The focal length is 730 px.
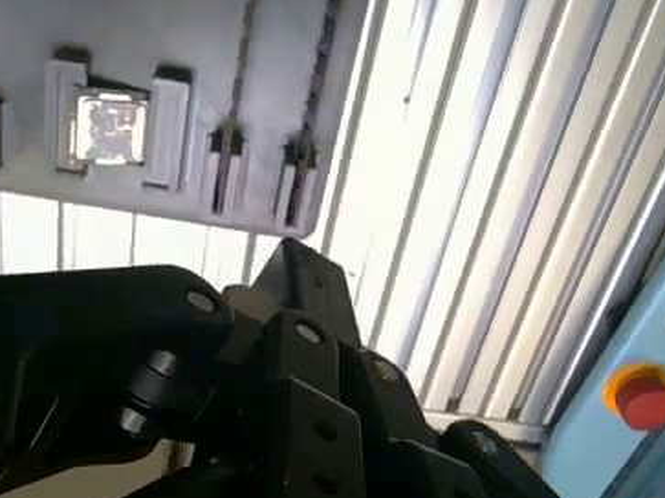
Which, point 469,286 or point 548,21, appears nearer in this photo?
point 548,21

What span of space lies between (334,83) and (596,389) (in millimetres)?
222

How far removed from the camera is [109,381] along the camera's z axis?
9.7 centimetres

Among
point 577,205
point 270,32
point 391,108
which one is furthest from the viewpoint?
point 577,205

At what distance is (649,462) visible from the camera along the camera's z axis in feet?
1.44

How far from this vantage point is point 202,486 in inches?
3.22

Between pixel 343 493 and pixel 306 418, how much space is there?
0.01 m

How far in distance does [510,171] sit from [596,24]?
77 mm

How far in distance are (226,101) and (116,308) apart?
0.26 meters

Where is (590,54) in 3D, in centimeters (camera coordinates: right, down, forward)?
(12.1, -9.1, 35.7)

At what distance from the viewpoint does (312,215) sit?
0.38 metres

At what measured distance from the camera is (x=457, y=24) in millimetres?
346

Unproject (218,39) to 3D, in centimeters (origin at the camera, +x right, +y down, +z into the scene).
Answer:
(-5.2, -9.5, 33.3)

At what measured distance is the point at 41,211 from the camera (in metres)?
0.37

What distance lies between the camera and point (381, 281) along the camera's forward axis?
1.333 ft

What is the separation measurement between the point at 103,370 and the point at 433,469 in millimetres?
46

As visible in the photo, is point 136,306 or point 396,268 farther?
point 396,268

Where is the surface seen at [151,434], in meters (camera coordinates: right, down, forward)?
(-0.027, 0.027, 0.103)

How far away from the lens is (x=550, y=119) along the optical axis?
1.214ft

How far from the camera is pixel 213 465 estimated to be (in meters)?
0.09

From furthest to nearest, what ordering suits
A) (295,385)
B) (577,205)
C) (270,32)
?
(577,205), (270,32), (295,385)

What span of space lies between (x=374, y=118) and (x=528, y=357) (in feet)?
0.58

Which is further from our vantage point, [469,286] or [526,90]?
[469,286]
